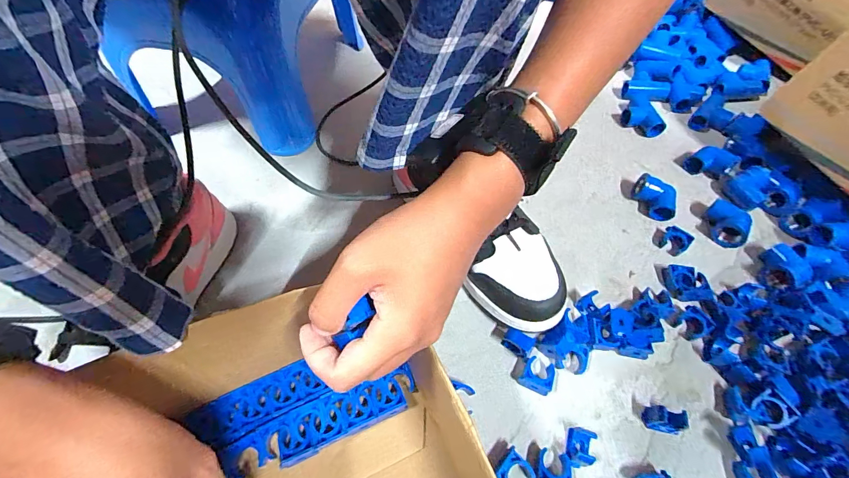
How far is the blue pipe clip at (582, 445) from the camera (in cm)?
30.6
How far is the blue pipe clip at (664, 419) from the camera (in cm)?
31.6
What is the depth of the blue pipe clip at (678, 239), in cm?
42.0
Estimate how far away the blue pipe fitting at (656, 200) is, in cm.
44.7
